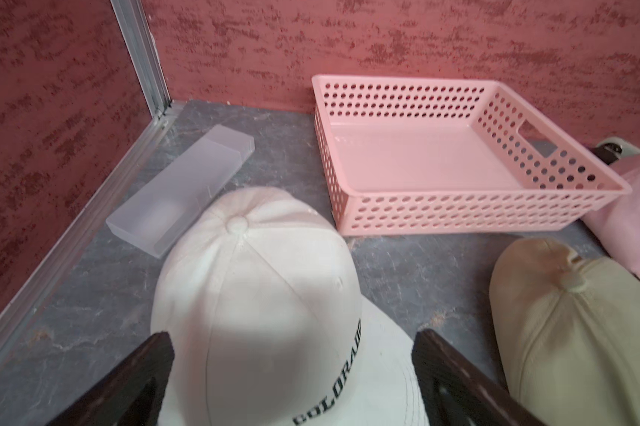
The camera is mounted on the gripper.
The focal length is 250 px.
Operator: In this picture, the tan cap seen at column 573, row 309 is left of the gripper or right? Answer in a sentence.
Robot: The answer is right.
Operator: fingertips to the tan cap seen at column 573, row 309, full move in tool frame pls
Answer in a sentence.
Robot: Shift 20.5 cm right, 6.2 cm down and 6.8 cm forward.
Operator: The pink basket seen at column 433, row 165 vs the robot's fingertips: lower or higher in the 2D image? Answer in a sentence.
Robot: The pink basket seen at column 433, row 165 is higher in the 2D image.
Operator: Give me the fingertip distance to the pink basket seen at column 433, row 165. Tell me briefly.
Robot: Something like 40.5 cm.
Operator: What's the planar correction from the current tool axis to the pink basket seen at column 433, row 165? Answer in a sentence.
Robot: Go 23.1 cm right and 5.0 cm down.
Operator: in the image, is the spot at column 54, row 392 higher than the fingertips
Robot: No.
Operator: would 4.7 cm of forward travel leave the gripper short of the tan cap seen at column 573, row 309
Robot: yes
